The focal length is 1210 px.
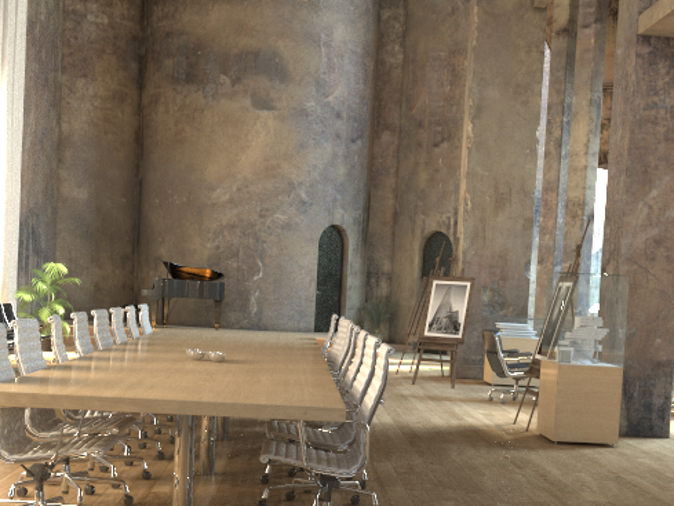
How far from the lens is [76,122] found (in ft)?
82.9

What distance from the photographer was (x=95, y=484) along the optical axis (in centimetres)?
743

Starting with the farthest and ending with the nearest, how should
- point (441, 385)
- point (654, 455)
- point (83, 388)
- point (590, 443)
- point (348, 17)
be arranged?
point (348, 17), point (441, 385), point (590, 443), point (654, 455), point (83, 388)

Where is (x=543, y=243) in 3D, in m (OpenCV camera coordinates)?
(3.37, -0.15, 19.73)

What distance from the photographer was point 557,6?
19865 millimetres

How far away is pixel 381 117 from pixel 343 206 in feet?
8.10

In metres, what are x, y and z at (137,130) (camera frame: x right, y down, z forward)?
(-4.27, -2.59, 26.60)

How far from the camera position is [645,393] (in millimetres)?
11625

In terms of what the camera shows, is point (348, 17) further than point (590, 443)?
Yes

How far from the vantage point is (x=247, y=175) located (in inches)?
983

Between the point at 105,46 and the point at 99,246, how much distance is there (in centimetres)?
409

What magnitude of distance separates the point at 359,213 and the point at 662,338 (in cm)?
1501

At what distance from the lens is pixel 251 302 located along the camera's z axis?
2490cm

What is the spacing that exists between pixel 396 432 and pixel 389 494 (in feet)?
11.3

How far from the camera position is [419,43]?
2648 cm

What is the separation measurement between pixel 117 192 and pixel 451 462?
17.9 m

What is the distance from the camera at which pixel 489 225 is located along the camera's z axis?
18.6 metres

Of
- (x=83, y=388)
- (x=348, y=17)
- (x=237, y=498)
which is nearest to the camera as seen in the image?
(x=83, y=388)

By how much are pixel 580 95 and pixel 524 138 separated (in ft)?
3.83

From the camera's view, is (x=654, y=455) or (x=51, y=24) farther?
(x=51, y=24)

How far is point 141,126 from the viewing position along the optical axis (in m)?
26.7

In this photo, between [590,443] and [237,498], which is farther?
[590,443]

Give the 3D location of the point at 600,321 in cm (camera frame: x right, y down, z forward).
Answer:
(605, 158, 2761)
